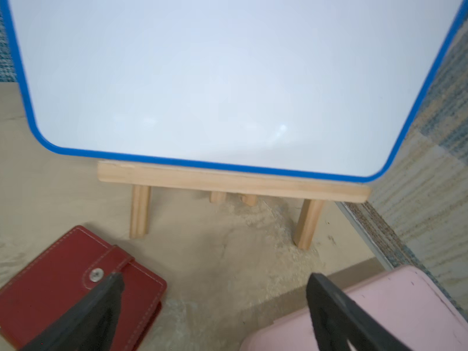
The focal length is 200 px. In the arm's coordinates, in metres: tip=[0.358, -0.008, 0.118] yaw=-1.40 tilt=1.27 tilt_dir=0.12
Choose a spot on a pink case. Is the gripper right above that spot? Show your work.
Pink case: pixel (401, 297)
Going straight down, the gripper lands at: (198, 331)
Error right in the picture ~ 0.180 m
Error up in the picture ~ 0.023 m
Picture right, in the arm's axes = (cos(yaw), sin(yaw)) = (cos(-1.40), sin(-1.40)) = (0.170, -0.985)
Picture up, in the arm's axes = (-sin(yaw), cos(yaw)) = (0.985, 0.170)
Move = error right * picture right + error up * picture up = 0.180 * (0.170, -0.985) + 0.023 * (0.985, 0.170) = (0.053, -0.173) m
Goal = tip + move = (0.358, -0.008) + (0.053, -0.173) = (0.411, -0.181) m
Distance to move = sqrt(0.053**2 + (-0.173)**2) = 0.181 m
Lined up (within 0.02 m)? 0.181 >= 0.02, so no
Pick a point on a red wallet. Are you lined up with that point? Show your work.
Red wallet: pixel (53, 282)
Going straight down, the gripper lands at: (198, 331)
Error right in the picture ~ -0.117 m
Error up in the picture ~ 0.021 m
Picture right, in the arm's axes = (cos(yaw), sin(yaw)) = (cos(-1.40), sin(-1.40)) = (0.170, -0.985)
Picture up, in the arm's axes = (-sin(yaw), cos(yaw)) = (0.985, 0.170)
Move = error right * picture right + error up * picture up = -0.117 * (0.170, -0.985) + 0.021 * (0.985, 0.170) = (0.001, 0.119) m
Goal = tip + move = (0.358, -0.008) + (0.001, 0.119) = (0.359, 0.111) m
Distance to move = sqrt(0.001**2 + 0.119**2) = 0.119 m
Lined up (within 0.02 m)? 0.119 >= 0.02, so no
